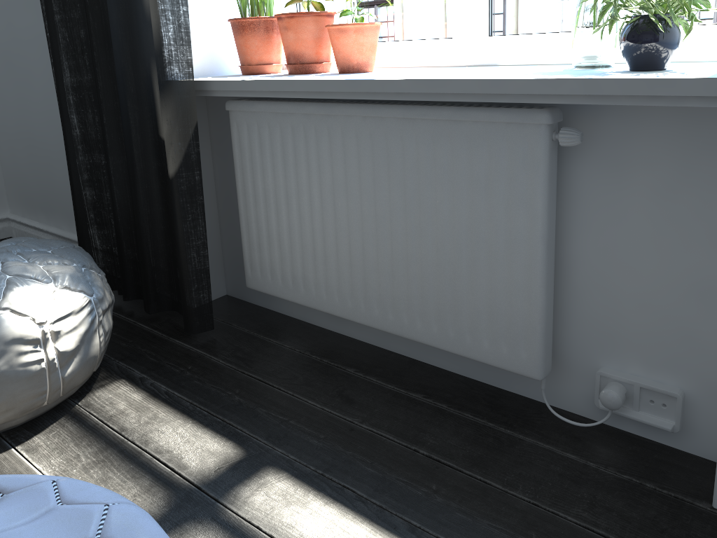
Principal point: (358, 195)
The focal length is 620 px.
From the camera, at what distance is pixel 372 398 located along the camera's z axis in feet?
4.97

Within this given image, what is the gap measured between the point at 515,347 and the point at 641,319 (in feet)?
0.87

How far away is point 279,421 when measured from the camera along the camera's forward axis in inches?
56.8

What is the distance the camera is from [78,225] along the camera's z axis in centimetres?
216

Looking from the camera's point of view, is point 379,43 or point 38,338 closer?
point 38,338

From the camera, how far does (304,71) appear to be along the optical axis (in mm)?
1828

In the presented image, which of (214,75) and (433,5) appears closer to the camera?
(433,5)

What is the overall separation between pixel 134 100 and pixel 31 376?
824 mm

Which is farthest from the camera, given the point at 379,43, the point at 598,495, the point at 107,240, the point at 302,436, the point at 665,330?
the point at 107,240

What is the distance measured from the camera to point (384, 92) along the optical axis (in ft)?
4.54

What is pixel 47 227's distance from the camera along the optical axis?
2777 millimetres

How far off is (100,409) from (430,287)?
2.86 ft

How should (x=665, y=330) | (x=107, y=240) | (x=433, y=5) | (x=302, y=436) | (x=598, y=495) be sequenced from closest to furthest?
1. (x=598, y=495)
2. (x=665, y=330)
3. (x=302, y=436)
4. (x=433, y=5)
5. (x=107, y=240)

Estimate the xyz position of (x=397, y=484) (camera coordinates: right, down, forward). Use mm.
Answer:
(77, 571, 1219)

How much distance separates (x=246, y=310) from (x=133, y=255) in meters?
0.43

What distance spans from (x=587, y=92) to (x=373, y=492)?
0.85 meters

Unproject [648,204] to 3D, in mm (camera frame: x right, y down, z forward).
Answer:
(571, 19, 1212)

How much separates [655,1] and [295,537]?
1.15 meters

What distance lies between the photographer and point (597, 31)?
1.27m

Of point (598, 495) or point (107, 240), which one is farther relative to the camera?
point (107, 240)

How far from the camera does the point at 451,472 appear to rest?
1.24 meters

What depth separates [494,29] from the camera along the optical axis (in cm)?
174

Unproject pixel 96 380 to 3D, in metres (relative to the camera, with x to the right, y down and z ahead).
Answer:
(-0.71, 0.50, 1.67)
